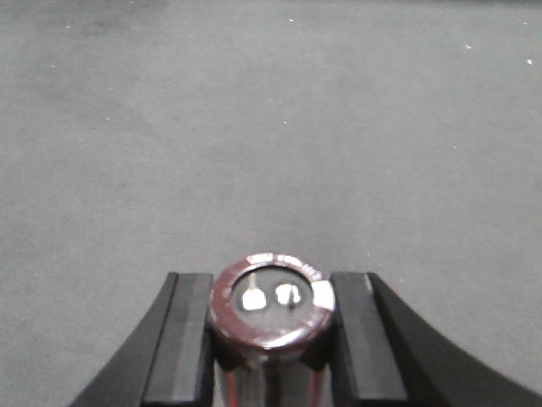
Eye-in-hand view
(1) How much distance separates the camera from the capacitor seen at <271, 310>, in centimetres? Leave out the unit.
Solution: 9.7
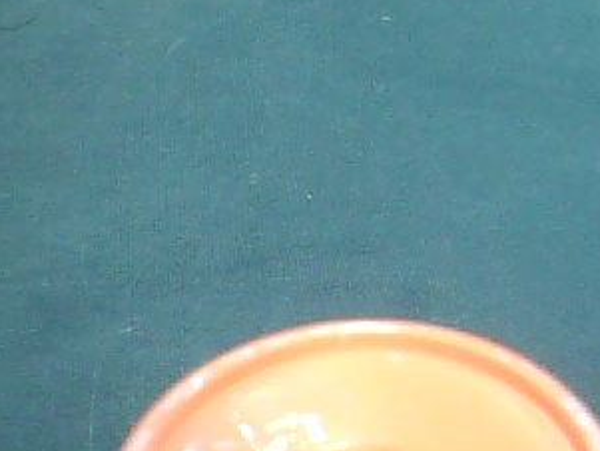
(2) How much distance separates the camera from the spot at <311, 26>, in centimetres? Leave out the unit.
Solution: 68.8
